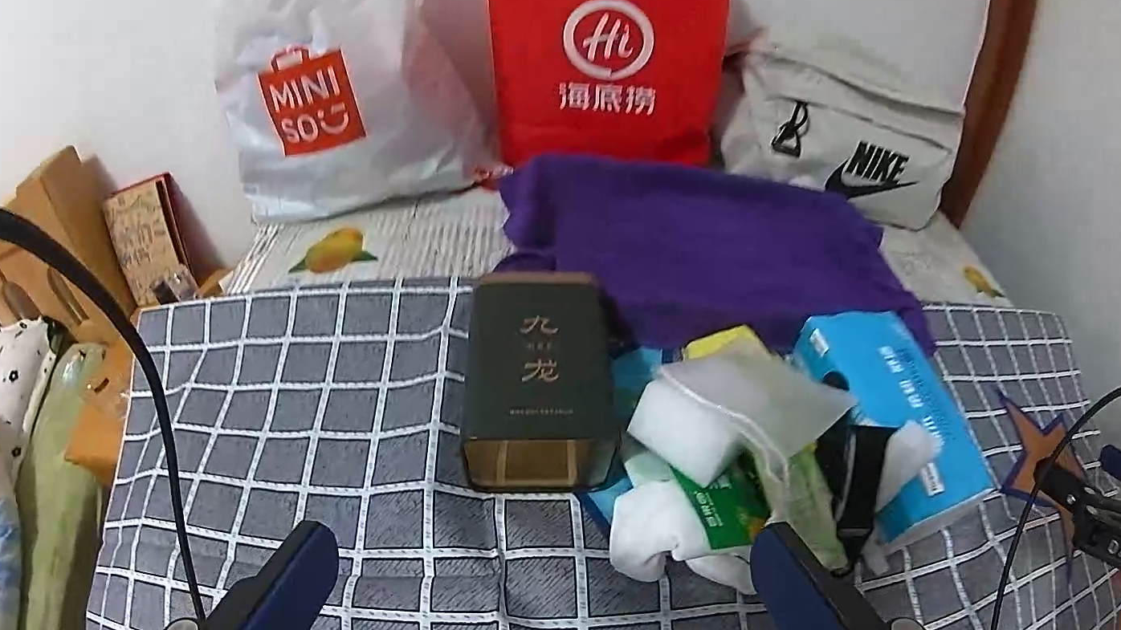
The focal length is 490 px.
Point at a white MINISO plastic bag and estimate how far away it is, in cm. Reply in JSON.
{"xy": [322, 61], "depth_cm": 30.6}
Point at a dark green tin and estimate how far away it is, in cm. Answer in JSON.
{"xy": [539, 382], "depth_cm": 25.1}
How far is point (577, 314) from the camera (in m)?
0.282
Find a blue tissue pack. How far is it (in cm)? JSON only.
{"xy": [896, 414], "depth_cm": 24.0}
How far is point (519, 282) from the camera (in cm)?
29.7
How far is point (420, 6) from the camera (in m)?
0.323
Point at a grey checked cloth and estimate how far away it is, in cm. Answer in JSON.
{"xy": [362, 406], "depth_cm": 31.3}
